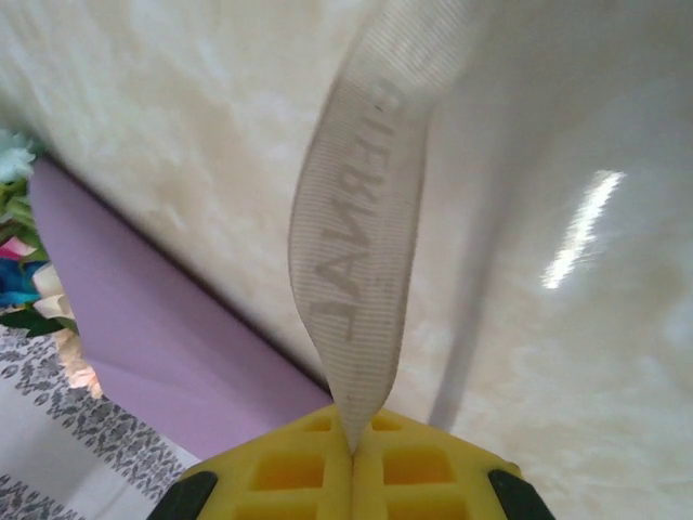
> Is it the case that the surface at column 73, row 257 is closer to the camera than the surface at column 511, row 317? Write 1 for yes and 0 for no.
0
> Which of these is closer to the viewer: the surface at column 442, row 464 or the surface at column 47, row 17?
the surface at column 442, row 464
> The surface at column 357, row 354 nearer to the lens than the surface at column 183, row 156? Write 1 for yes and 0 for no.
1
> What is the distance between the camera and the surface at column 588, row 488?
18.1 centimeters
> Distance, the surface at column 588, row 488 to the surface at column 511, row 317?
10.0 centimeters
